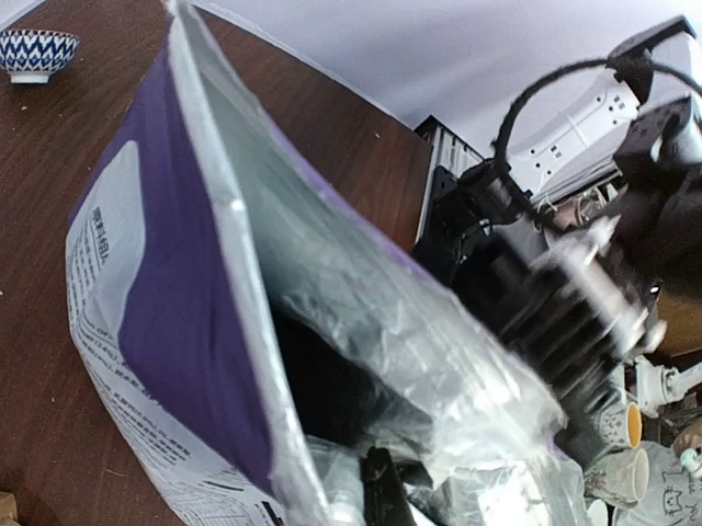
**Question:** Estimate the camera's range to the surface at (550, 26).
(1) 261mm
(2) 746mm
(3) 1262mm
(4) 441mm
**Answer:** 4

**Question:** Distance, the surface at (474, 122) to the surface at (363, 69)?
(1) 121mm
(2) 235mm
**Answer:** 2

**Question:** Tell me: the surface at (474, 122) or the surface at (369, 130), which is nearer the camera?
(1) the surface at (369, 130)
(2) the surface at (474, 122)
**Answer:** 1

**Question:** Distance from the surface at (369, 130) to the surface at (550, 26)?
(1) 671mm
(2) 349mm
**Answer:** 2

